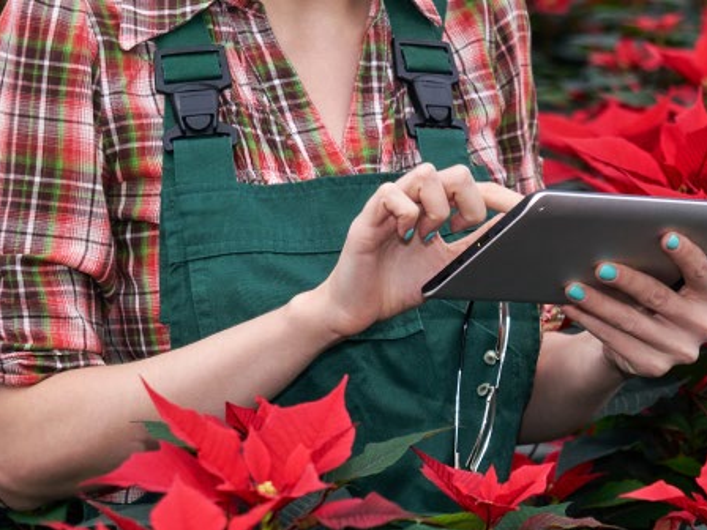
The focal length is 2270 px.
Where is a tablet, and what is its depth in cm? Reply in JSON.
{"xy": [584, 243], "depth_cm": 143.9}
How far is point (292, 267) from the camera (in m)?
1.54
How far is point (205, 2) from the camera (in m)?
1.58
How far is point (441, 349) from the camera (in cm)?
159.8
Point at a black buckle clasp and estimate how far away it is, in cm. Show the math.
Pixel: (194, 97)
Opposite edges: (188, 48), (199, 136)
Size in the image = sqrt((199 - 188)^2 + (136 - 48)^2) = 89 px
True size: about 6.1 cm
Depth = focal length * true size / size in the image = 2270 * 6.1 / 89 = 155.6 cm
